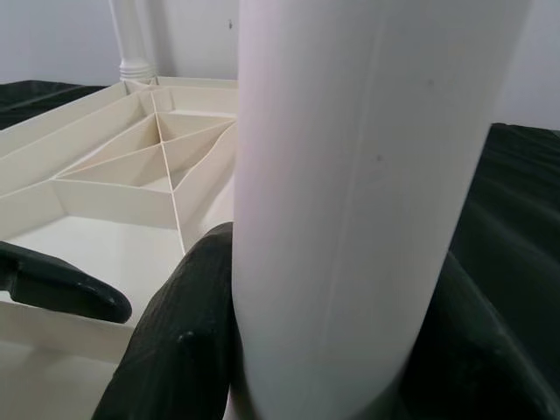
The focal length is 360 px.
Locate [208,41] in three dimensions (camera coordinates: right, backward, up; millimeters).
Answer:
(-111, -567, 259)

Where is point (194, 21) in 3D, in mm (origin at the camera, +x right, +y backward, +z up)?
(-132, -560, 288)

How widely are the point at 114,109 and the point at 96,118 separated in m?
0.039

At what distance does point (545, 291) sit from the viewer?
0.667 ft

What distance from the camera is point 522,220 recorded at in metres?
0.261

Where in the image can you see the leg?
(351, 175)

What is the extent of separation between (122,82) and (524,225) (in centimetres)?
56.2

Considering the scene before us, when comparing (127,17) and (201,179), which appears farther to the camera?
(127,17)

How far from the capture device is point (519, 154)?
0.381 meters

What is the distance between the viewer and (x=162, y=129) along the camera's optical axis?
41.4cm

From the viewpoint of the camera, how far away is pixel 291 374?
5.7 centimetres

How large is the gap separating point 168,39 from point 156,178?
35.9 cm

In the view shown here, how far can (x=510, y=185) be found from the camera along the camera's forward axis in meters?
0.315

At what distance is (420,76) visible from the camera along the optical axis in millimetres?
50

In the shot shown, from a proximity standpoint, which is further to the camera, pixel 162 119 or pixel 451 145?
pixel 162 119

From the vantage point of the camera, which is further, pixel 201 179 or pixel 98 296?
pixel 201 179

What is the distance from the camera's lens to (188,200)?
28.1 centimetres
